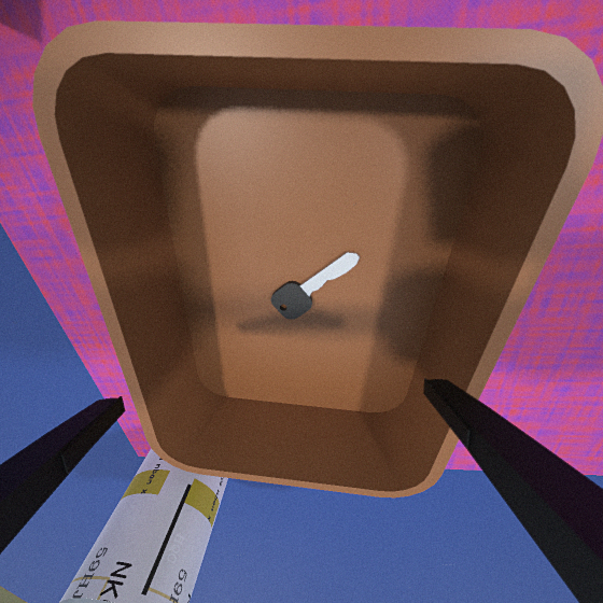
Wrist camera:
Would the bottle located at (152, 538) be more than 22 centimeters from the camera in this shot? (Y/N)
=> N.
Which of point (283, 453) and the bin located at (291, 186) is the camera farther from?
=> Point (283, 453).
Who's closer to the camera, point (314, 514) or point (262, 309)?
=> Point (262, 309).
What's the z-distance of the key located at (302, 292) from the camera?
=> 14.9 centimeters.
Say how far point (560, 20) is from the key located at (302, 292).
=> 13.5 centimeters.
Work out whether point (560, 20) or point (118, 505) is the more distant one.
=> Point (118, 505).
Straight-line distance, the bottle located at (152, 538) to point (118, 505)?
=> 3.6 centimeters.
